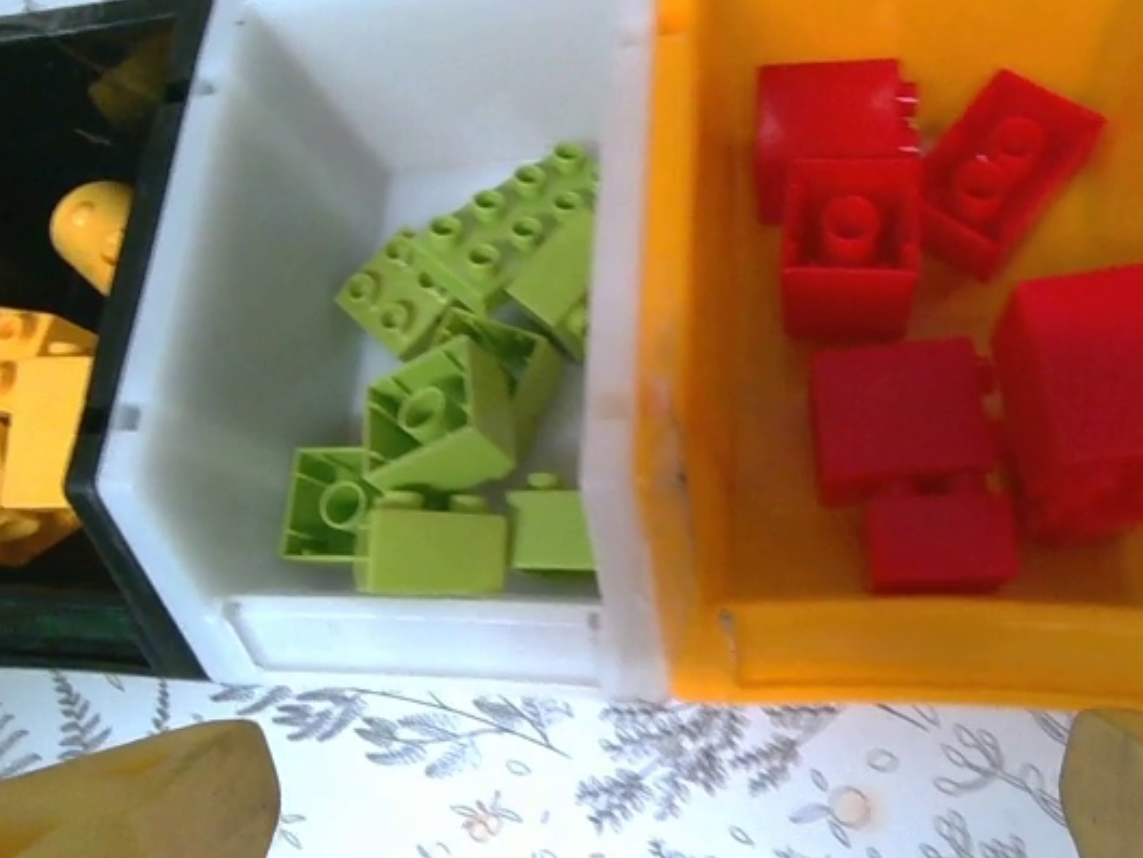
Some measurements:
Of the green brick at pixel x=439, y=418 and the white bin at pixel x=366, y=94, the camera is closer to the green brick.
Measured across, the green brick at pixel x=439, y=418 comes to 3.8 cm.
